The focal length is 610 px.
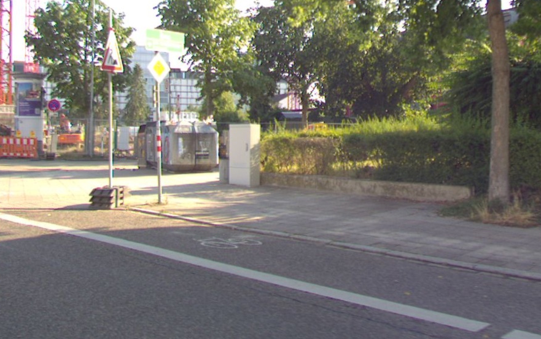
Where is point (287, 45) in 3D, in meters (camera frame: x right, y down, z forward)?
(0.97, -6.75, 34.05)

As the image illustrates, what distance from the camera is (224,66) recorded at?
23.5 m

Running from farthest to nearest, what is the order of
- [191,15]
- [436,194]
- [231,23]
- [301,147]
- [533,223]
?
1. [231,23]
2. [191,15]
3. [301,147]
4. [436,194]
5. [533,223]

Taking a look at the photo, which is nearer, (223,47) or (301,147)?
(301,147)

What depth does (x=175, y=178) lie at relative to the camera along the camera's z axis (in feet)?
59.0

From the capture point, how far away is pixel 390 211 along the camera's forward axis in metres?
10.6

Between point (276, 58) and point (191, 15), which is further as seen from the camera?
point (276, 58)

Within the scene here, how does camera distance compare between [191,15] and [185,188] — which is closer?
[185,188]

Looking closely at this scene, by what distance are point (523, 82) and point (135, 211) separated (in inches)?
366

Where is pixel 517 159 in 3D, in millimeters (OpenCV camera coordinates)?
(4201, -152, 10162)

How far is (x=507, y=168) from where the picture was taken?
9.70 m

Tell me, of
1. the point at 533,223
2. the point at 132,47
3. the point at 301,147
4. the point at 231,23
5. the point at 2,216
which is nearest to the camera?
the point at 533,223

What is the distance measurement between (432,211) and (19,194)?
8584 millimetres

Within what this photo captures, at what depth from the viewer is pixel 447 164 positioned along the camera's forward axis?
444 inches

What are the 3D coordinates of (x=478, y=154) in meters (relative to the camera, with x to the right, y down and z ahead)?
(3.81, -0.27, 10.97)

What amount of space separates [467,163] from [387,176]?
180cm

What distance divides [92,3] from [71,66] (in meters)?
3.35

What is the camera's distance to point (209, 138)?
19.4 meters

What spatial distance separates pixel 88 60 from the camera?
33577mm

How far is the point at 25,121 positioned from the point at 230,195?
2204 centimetres

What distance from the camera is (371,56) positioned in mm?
26417

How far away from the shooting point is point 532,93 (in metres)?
14.2

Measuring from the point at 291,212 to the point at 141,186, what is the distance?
17.9 feet
